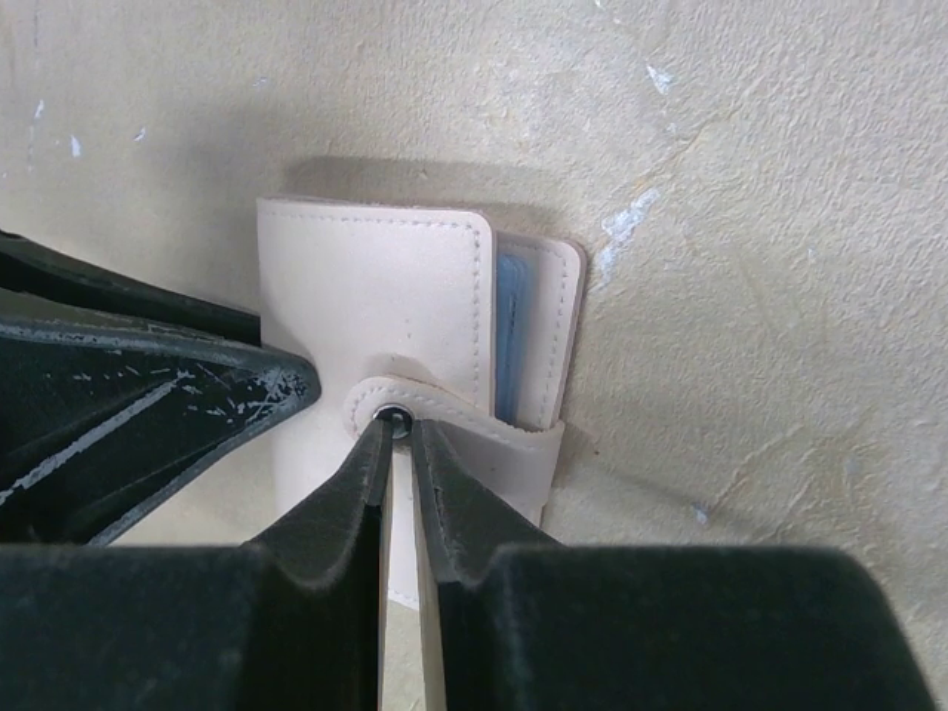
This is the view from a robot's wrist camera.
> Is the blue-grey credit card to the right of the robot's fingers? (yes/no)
Yes.
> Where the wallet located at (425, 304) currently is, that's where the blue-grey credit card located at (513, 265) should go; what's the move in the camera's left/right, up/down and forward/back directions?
Left by 0.7 in, down by 0.3 in and forward by 0.1 in.
